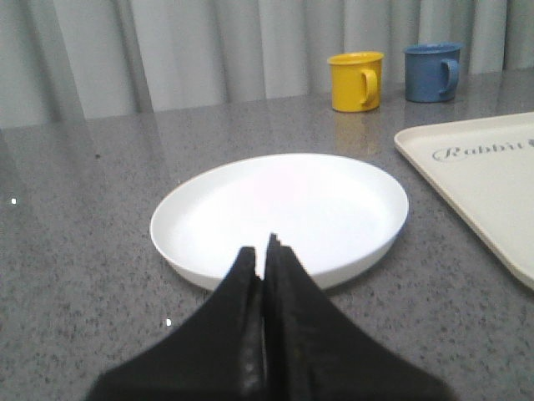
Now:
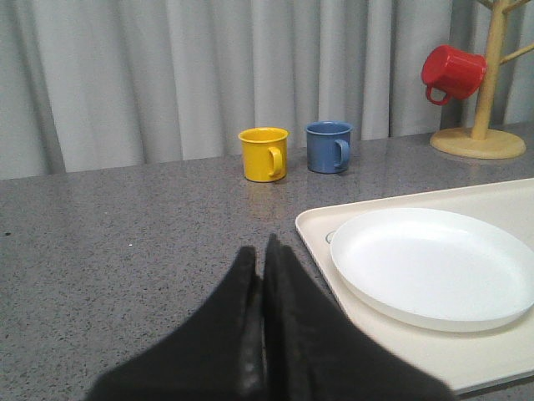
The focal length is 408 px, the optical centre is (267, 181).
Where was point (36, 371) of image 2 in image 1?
[116, 259]
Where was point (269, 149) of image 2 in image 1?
[363, 70]
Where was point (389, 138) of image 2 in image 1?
[503, 70]
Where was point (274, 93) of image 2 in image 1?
[367, 20]
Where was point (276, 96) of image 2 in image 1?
[369, 24]
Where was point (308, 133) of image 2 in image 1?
[408, 55]
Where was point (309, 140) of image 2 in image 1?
[409, 64]
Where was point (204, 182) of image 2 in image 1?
[289, 115]
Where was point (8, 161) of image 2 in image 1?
[101, 100]
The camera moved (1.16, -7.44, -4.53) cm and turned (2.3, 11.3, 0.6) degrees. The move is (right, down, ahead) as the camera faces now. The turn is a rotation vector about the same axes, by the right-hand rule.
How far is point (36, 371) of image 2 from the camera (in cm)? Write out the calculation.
Same point in image 1: (116, 259)
Lens distortion: small
With the camera's turn undone = (116, 259) rotated by (-2.3, -11.3, -0.6) degrees = (15, 287)
Disparity in y = 287 - 371 = -84 px
Pixels from centre = 287 - 181 = 106 px
Depth = (focal length · move down - pixels from centre · move ahead) / disparity = (408 · (-7.44) - 106 · (-4.53)) / (-84) = (-3035.52 - (-480.18)) / (-84) = -2555.34 / (-84) = 30.4 cm
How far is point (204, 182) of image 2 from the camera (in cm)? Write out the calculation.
Same point in image 1: (289, 115)
Lens distortion: small
With the camera's turn undone = (289, 115) rotated by (-2.3, -11.3, -0.6) degrees = (208, 131)
Disparity in y = 131 - 182 = -51 px
Pixels from centre = 131 - 181 = -50 px
Depth = (focal length · move down - pixels from centre · move ahead) / disparity = (408 · (-7.44) - (-50) · (-4.53)) / (-51) = (-3035.52 - 226.5) / (-51) = -3262.02 / (-51) = 64.0 cm
